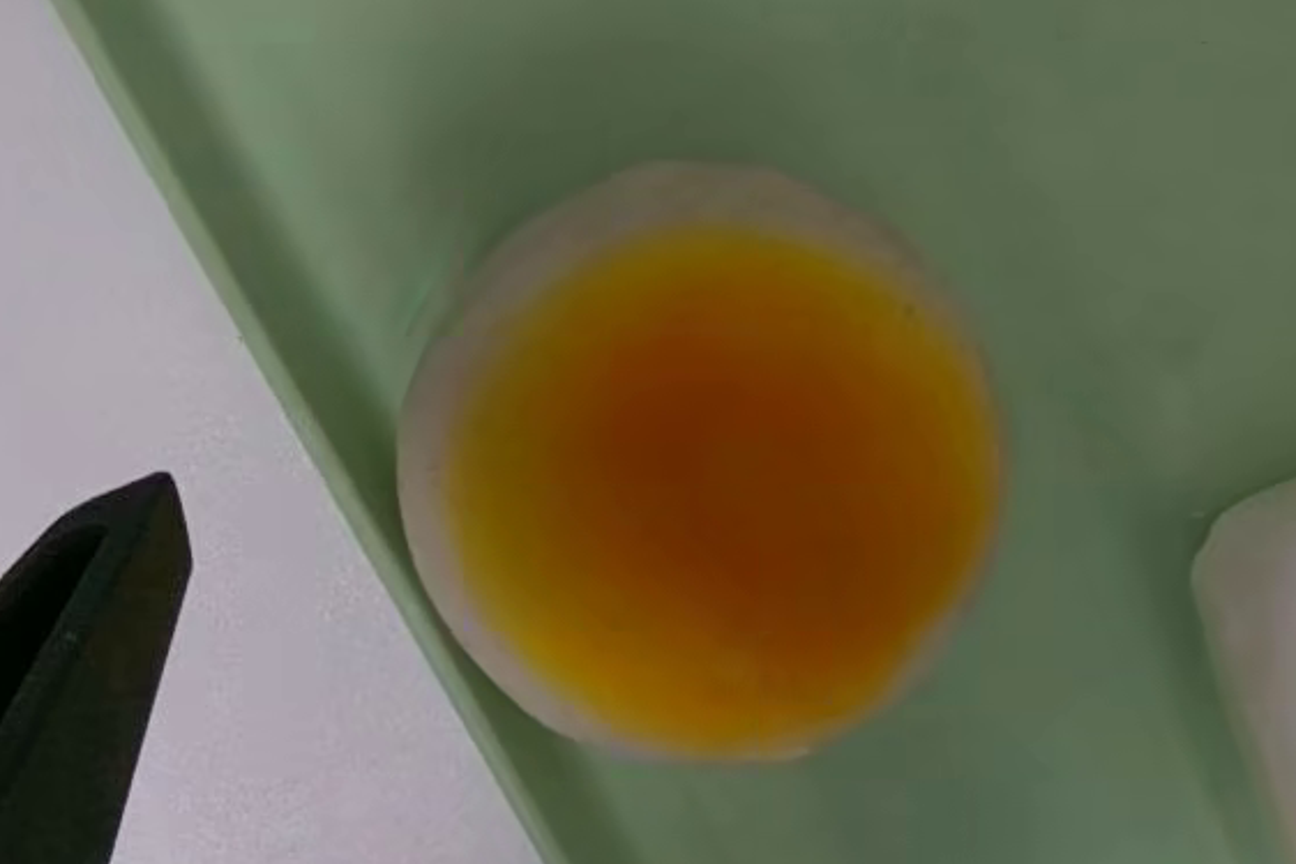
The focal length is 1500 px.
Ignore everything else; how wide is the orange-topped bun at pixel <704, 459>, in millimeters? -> 61 millimeters
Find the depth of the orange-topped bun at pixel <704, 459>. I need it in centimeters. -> 14.9 centimeters
